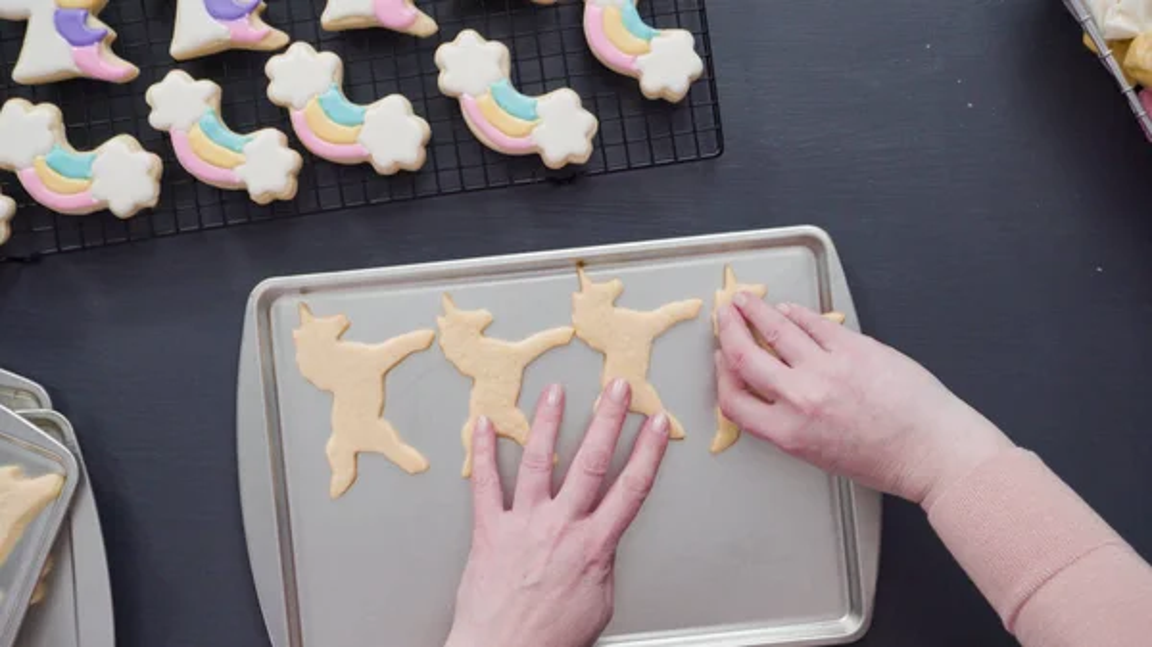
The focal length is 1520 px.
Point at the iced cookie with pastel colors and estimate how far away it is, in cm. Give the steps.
Position in the image: (342, 116)
Edges: (265, 66), (423, 164)
Apparent size = √((423 - 265)² + (164 - 66)²) = 186 px
Physical size ≈ 11.0 cm
Depth = focal length · physical size / apparent size = 1520 · 11.0 / 186 = 89.9 cm
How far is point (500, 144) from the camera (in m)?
0.903
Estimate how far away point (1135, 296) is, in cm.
92.5
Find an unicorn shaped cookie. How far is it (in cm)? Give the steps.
Position in the image: (356, 392)
Edges: (335, 315), (402, 469)
Apparent size = √((402 - 335)² + (469 - 315)²) = 168 px
Physical size ≈ 10.0 cm
Depth = focal length · physical size / apparent size = 1520 · 10.0 / 168 = 90.5 cm
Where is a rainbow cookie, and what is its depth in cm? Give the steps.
Position in the image: (511, 106)
Edges: (436, 50), (590, 156)
Apparent size = √((590 - 436)² + (156 - 50)²) = 187 px
Physical size ≈ 11.0 cm
Depth = focal length · physical size / apparent size = 1520 · 11.0 / 187 = 89.4 cm
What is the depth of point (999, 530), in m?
0.771
